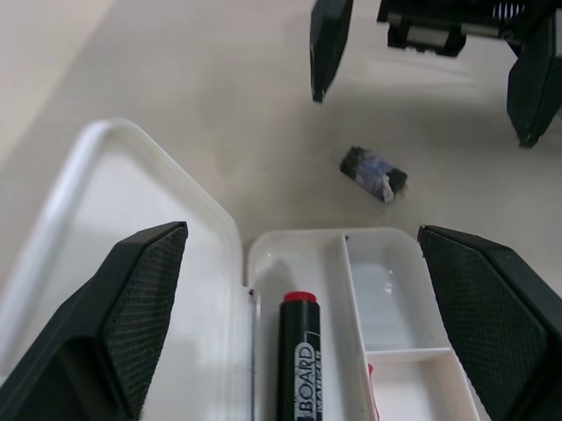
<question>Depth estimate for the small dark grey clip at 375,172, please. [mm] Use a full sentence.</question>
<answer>The small dark grey clip at 375,172 has a depth from the camera of 207 mm.</answer>
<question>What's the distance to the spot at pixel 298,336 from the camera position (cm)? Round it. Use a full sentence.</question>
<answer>The spot at pixel 298,336 lies at roughly 15 cm from the camera.</answer>
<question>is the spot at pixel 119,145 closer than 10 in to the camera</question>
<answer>Yes</answer>
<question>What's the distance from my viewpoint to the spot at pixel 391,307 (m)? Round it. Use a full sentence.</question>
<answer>In camera coordinates, the spot at pixel 391,307 has a depth of 0.17 m.</answer>
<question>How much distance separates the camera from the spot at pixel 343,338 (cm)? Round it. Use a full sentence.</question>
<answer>From the lens, the spot at pixel 343,338 is about 16 cm away.</answer>
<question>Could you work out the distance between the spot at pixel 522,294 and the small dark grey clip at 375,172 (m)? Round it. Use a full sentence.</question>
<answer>As the crow flies, the spot at pixel 522,294 to the small dark grey clip at 375,172 is 0.15 m.</answer>
